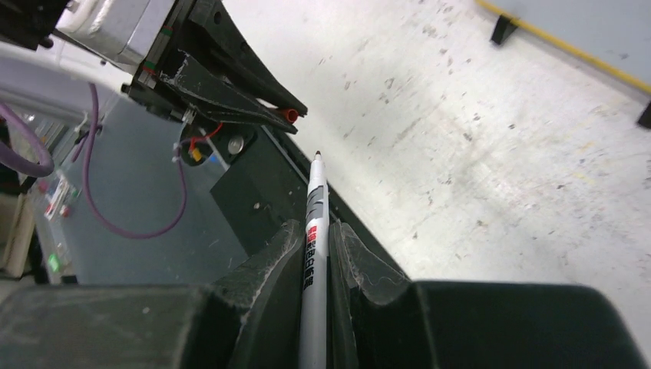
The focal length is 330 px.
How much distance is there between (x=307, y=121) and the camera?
1.568 feet

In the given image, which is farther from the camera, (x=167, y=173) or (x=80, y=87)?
(x=80, y=87)

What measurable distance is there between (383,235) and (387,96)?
0.577ft

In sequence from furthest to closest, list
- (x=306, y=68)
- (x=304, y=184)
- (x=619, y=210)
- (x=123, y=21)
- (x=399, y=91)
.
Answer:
(x=306, y=68) → (x=304, y=184) → (x=399, y=91) → (x=619, y=210) → (x=123, y=21)

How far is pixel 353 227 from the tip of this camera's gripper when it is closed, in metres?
0.274

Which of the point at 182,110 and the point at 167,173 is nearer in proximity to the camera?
the point at 182,110

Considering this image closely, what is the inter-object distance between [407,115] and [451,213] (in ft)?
0.425

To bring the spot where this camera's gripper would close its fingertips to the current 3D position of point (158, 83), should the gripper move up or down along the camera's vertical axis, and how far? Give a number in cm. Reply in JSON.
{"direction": "up", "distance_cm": 8.5}

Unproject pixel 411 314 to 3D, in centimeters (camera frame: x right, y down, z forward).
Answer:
(0.8, 1.3, 3.2)

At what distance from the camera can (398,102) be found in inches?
16.46

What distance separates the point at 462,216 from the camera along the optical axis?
1.186 ft

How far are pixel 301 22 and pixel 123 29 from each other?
411 mm

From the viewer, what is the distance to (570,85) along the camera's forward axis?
1.098ft

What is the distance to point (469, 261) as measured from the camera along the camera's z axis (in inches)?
13.80

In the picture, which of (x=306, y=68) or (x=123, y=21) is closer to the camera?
(x=123, y=21)

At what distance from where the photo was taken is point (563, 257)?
0.314 meters

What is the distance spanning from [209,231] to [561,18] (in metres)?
0.523

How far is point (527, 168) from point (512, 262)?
0.097 metres

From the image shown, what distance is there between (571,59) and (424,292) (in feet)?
1.362

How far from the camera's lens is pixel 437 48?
1.331 ft

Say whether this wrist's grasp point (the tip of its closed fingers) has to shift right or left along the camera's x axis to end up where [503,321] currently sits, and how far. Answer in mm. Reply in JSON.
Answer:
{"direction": "right", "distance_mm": 19}

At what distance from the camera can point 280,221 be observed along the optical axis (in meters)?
0.467

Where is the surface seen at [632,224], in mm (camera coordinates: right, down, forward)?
(277, 36, 295)

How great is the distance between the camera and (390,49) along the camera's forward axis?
43.6 centimetres

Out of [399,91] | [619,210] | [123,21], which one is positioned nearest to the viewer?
[123,21]

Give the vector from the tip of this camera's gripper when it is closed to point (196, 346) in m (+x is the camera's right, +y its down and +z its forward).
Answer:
(-0.009, -0.003, -0.119)

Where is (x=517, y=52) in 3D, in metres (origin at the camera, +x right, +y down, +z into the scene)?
(0.214, -0.144, 0.362)
